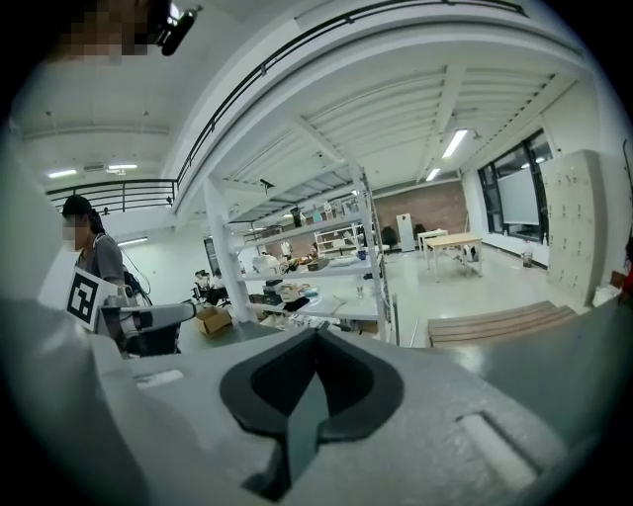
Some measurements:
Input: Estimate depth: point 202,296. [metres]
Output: 3.551 metres
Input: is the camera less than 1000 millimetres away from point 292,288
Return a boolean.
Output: False
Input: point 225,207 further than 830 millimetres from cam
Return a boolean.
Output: True
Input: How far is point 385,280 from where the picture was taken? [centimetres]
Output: 159.3 centimetres
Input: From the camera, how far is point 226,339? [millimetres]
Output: 1628 millimetres
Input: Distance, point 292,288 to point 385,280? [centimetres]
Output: 124.8 centimetres
